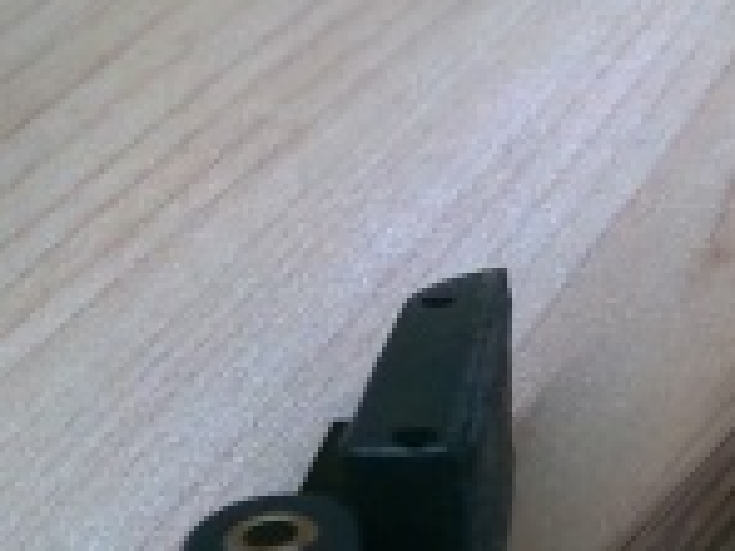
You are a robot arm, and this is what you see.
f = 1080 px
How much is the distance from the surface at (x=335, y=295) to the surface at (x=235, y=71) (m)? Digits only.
0.034
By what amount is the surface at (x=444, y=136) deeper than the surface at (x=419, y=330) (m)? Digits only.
0.042
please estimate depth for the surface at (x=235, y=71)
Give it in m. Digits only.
0.138
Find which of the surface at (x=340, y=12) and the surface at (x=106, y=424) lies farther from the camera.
surface at (x=340, y=12)
